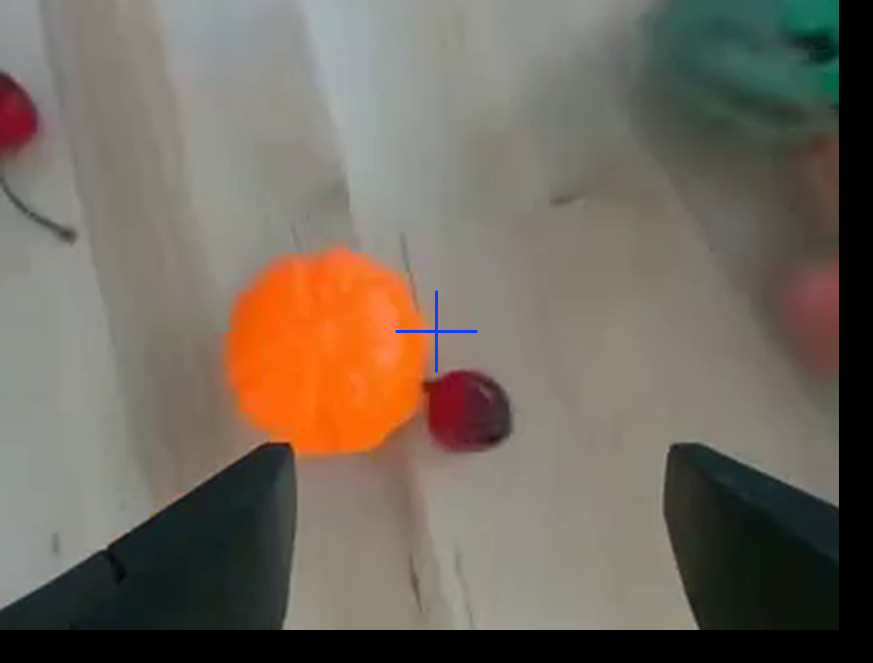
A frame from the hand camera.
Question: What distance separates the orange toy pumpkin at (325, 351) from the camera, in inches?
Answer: 7.6 in

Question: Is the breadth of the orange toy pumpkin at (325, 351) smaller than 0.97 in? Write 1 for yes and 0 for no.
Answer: 0

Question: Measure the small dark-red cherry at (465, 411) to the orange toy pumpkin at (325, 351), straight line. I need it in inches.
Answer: 1.6 in

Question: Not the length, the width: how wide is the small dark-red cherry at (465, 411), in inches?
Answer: 0.9 in

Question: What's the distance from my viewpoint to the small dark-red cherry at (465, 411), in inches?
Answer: 8.1 in

